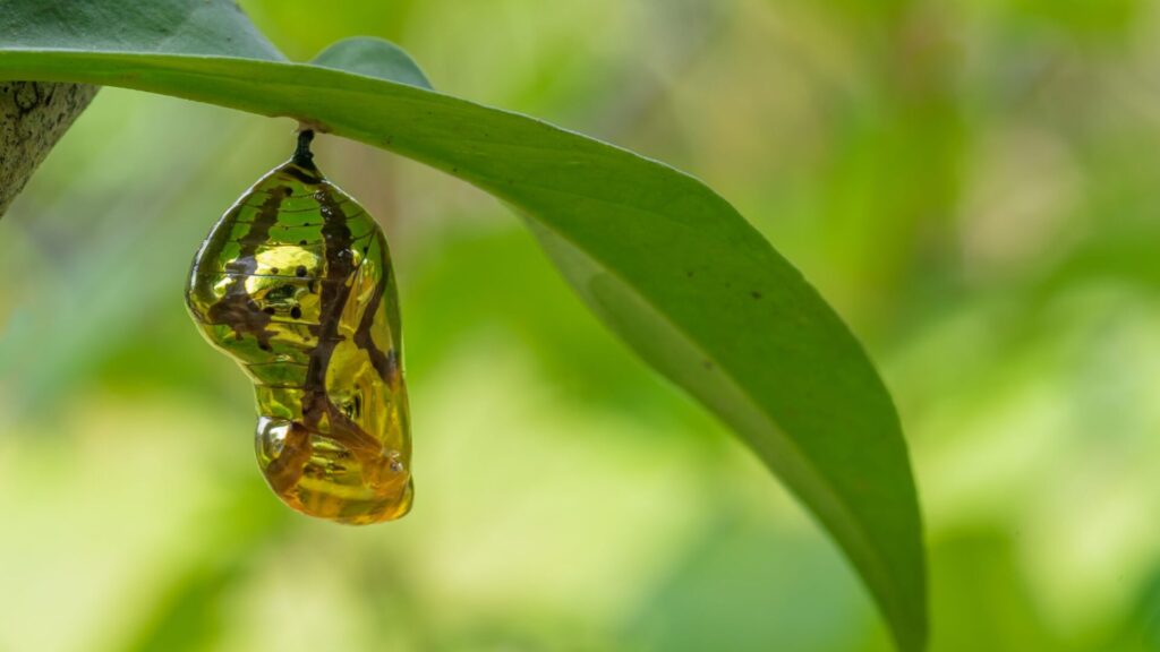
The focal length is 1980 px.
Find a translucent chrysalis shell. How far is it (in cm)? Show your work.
Location: (310, 340)
Edge pixels: (270, 173), (359, 521)
Size in pixels = √((359 − 270)² + (521 − 173)²) = 359 px
Physical size ≈ 2.0 cm
Distance = focal length × physical size / size in pixels = 1980 × 2.0 / 359 = 11.0 cm
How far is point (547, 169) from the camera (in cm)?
9.5
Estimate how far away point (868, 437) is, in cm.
10.8
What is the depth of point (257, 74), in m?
0.083
